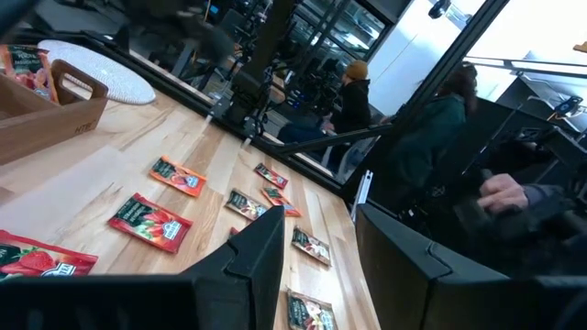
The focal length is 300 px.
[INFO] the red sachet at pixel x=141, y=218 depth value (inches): 13
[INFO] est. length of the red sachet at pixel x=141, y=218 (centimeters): 7
